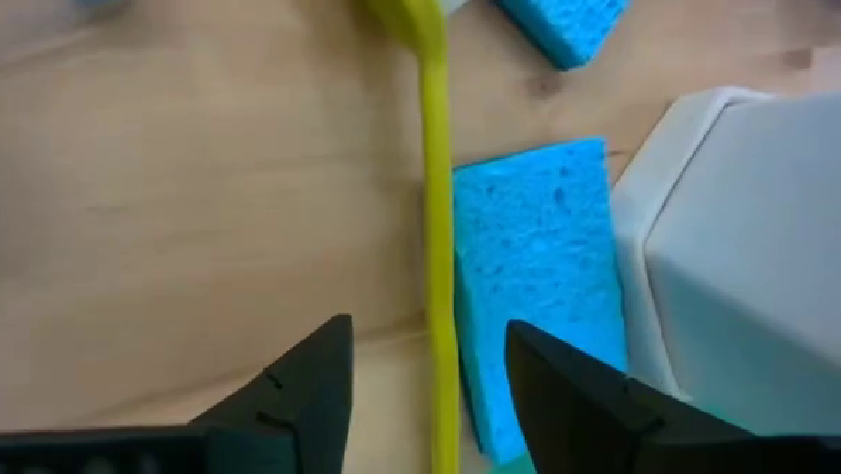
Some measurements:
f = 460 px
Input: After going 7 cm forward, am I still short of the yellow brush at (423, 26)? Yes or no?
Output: no
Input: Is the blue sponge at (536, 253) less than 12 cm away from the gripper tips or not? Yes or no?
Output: yes
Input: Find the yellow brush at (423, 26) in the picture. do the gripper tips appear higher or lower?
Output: lower
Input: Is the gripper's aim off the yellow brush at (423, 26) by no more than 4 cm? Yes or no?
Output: no
